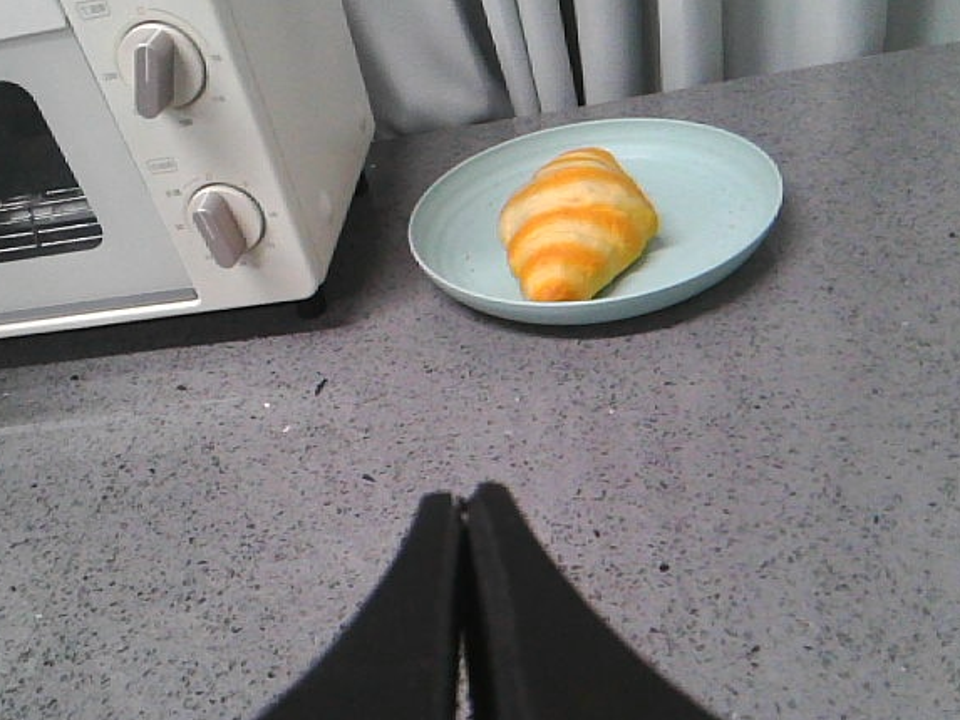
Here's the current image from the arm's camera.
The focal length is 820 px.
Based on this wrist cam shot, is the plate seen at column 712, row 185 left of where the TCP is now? No.
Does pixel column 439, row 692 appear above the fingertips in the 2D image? No.
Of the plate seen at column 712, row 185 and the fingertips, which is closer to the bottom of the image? The fingertips.
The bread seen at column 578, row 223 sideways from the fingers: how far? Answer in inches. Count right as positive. +2.3
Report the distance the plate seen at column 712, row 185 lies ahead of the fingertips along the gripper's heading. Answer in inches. 14.3
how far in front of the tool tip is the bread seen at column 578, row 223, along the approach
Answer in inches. 11.7
